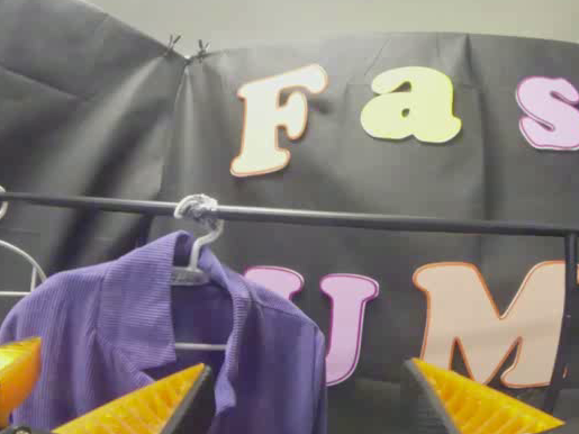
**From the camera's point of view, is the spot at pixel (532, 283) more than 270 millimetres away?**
Yep

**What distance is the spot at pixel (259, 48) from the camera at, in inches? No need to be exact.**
42 inches

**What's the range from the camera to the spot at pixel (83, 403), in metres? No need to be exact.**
0.26 metres

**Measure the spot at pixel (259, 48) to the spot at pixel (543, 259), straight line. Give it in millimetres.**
1064 millimetres

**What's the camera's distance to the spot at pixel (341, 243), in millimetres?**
746 millimetres

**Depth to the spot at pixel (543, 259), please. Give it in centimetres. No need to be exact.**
57 centimetres

